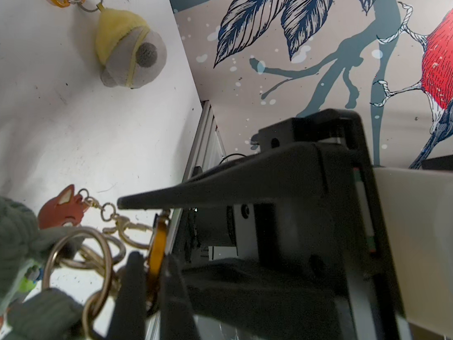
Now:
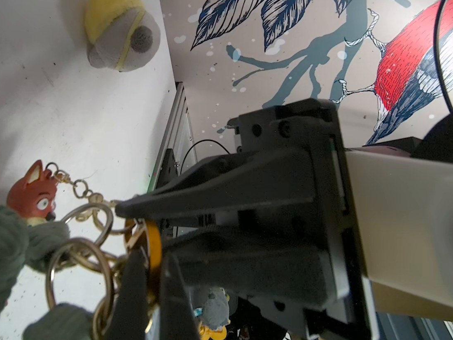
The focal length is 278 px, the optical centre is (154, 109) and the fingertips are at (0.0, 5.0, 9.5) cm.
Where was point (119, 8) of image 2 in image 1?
[123, 29]
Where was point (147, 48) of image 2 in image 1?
[152, 62]
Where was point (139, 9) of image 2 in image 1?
[143, 28]
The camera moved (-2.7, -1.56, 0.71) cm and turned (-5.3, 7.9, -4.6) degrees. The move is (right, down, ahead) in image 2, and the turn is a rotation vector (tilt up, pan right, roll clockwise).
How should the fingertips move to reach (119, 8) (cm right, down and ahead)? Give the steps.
In image 1: (123, 29)
Lens distortion: small
Without the rotation = (123, 29) rotated by (5.3, -7.9, 4.6) degrees = (90, -6)
Shift in x = 90 - 119 = -29 px
Pixels from centre = 90 - 154 = -64 px
Depth = (focal length * move right - pixels from centre * move ahead) / shift = (278 * (-2.7) - (-64) * 0.71) / (-29) = (-750.6 - (-45.44)) / (-29) = -705.16 / (-29) = 24.3 cm
Right of the camera ~ -3.1 cm
Down from the camera ~ -8.2 cm
Offset = (right, down, depth) - fingertips = (-3.1, -8.2, 24.3) - (0.0, 5.0, 9.5) = (-3.1, -13.2, 14.8) cm
Would the fingertips close on that exact spot? no
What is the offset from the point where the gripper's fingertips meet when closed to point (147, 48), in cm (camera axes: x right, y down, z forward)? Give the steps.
In image 1: (152, 62)
Lens distortion: small
Without the rotation = (152, 62) rotated by (5.3, -7.9, 4.6) degrees = (118, 33)
Shift in x = 118 - 147 = -29 px
Pixels from centre = 118 - 154 = -36 px
Depth = (focal length * move right - pixels from centre * move ahead) / shift = (278 * (-2.7) - (-36) * 0.71) / (-29) = (-750.6 - (-25.56)) / (-29) = -725.04 / (-29) = 25.0 cm
Right of the camera ~ -0.6 cm
Down from the camera ~ -5.1 cm
Offset = (right, down, depth) - fingertips = (-0.6, -5.1, 25.0) - (0.0, 5.0, 9.5) = (-0.6, -10.1, 15.5) cm
Would the fingertips close on that exact spot? no
